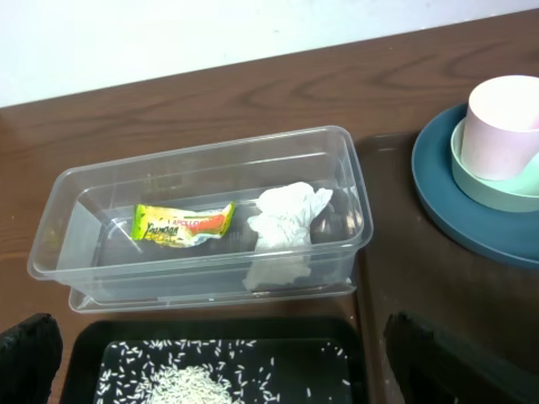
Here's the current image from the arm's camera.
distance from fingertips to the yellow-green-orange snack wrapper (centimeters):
33
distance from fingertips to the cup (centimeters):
39
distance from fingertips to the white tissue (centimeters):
31
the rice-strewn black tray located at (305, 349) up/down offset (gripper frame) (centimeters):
20 down
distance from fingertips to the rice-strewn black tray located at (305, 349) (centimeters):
28
